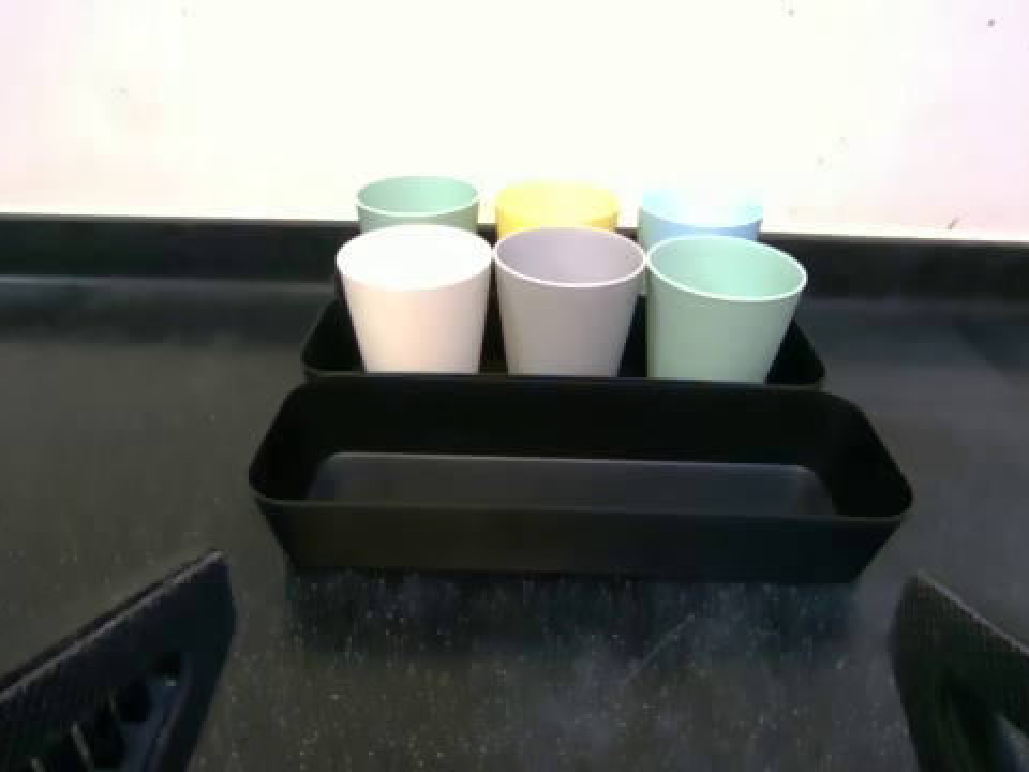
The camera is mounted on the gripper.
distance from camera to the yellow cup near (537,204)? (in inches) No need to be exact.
Around 18 inches
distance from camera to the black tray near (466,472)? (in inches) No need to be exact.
Around 13 inches
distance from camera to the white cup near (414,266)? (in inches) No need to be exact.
Around 14 inches
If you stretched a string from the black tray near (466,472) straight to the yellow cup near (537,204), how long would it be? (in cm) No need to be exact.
Around 20 centimeters
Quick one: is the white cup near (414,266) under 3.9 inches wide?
Yes
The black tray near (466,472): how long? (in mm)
Around 267 millimeters
